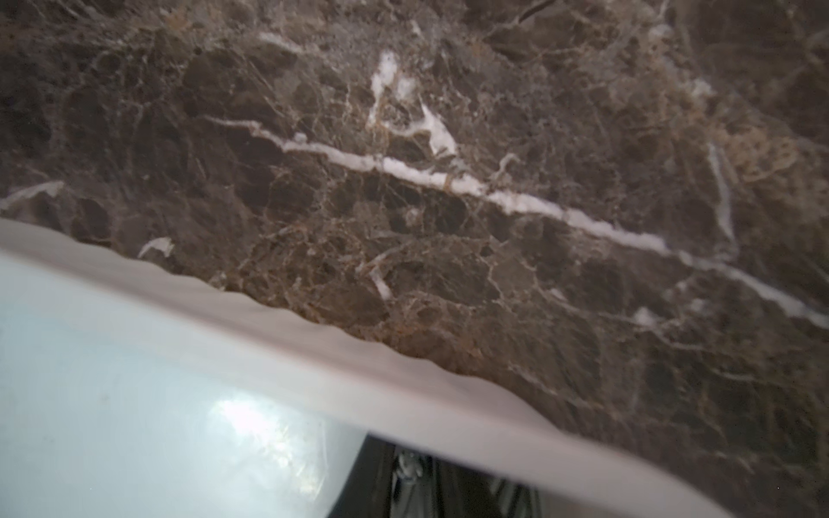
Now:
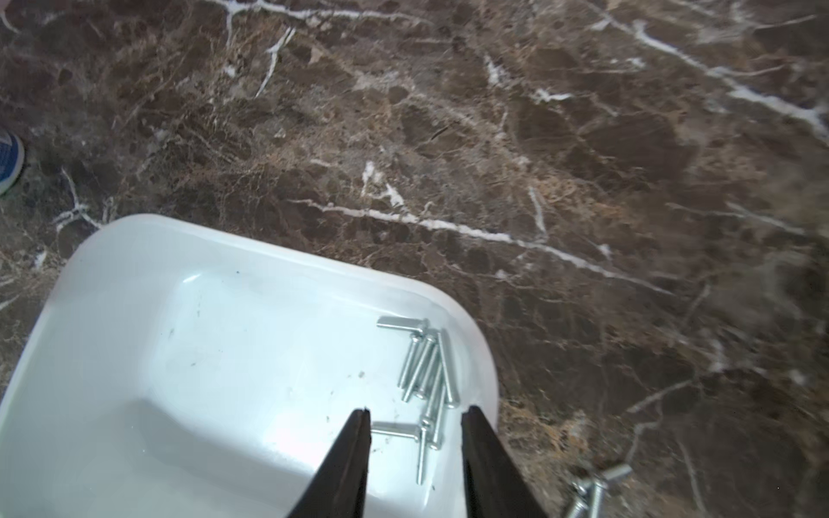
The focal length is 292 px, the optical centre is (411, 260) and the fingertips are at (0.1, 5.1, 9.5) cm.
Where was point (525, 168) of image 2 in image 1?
[704, 105]
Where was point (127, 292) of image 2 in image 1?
out of view
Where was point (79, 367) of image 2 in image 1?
out of view
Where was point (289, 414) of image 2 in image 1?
out of view
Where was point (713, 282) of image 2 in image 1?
out of view
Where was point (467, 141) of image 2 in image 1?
[594, 35]
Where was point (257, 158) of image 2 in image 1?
[140, 15]
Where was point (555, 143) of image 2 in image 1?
[766, 60]
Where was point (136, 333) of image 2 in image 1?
out of view
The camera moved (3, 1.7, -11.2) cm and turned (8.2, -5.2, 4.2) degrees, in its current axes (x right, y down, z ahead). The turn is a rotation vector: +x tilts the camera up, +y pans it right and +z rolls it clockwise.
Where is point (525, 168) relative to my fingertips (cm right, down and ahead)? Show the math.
In image 1: (704, 105)
Lens distortion: small
Corrected for the turn = (704, 105) rotated by (-8.2, 5.2, -4.2) degrees = (727, 121)
Shift in x = 727 - 525 = 202 px
Pixels from centre = 727 - 411 = 316 px
Depth = (focal length * move right - pixels from centre * move ahead) / shift = (292 * 3 - 316 * (-11.2)) / 202 = (876 - (-3539.2)) / 202 = 4415.2 / 202 = 21.9 cm
Right of the camera ≈ 8.6 cm
Down from the camera ≈ -6.4 cm
Offset = (right, down, depth) - fingertips = (8.6, -6.4, 21.9) - (0.1, 5.1, 9.5) = (8.5, -11.5, 12.4) cm
Between the fingers? no
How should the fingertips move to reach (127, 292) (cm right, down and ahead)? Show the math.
In image 1: out of view, so can't triangulate
Depth by eye ≈ 20.7 cm
Right of the camera = (x - centre x) * depth / focal length = (127 - 411) * 20.7 / 292 = -20.1 cm
Down from the camera = (y - centre y) * depth / focal length = (292 - 260) * 20.7 / 292 = 2.3 cm
Offset = (right, down, depth) - fingertips = (-20.1, 2.3, 20.7) - (0.1, 5.1, 9.5) = (-20.2, -2.8, 11.2) cm
Between the fingers? no
